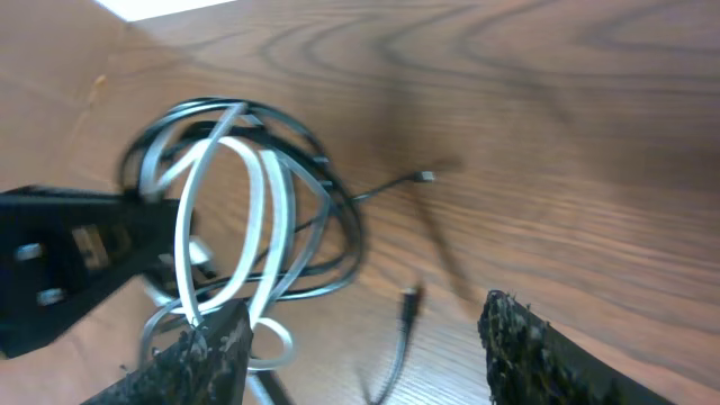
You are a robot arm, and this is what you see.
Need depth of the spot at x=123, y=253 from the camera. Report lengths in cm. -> 16.7 cm
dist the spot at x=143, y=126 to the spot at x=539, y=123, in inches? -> 24.5 in
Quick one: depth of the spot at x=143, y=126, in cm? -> 63.1 cm
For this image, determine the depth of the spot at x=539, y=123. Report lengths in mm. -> 286 mm
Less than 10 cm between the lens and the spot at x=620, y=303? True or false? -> false
